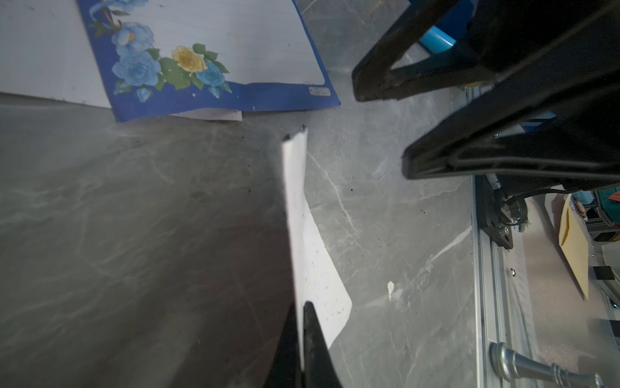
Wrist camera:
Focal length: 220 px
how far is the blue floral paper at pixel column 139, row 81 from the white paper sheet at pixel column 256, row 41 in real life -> 94 mm
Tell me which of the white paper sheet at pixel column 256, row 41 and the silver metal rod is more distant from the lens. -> the silver metal rod
